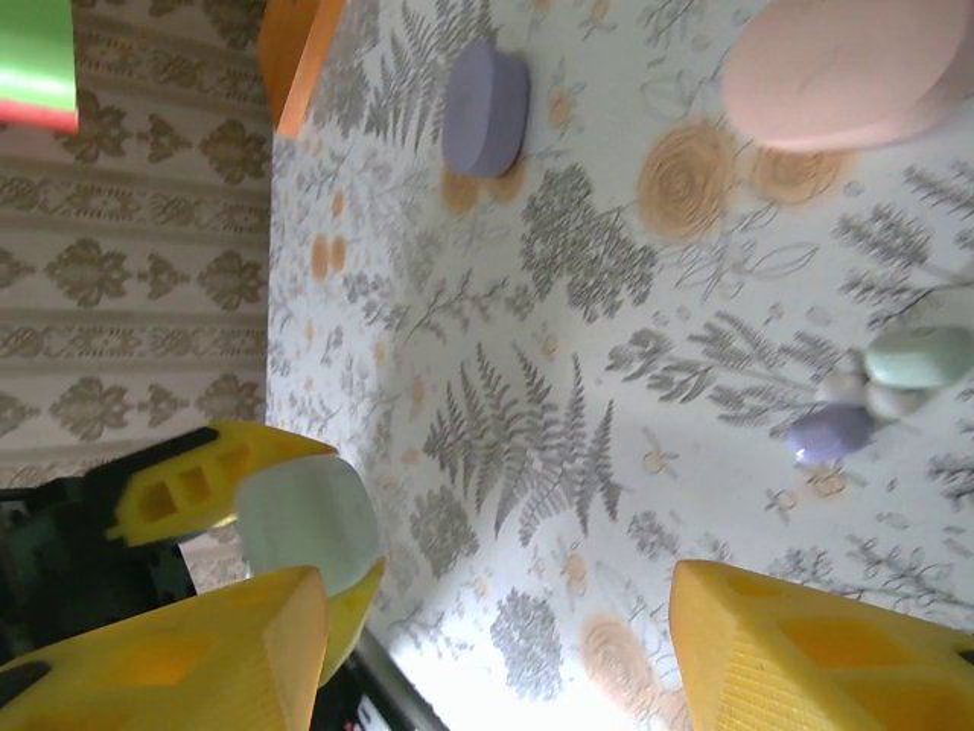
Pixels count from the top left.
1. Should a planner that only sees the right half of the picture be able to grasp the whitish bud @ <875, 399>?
yes
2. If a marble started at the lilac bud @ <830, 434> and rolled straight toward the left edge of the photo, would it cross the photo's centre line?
yes
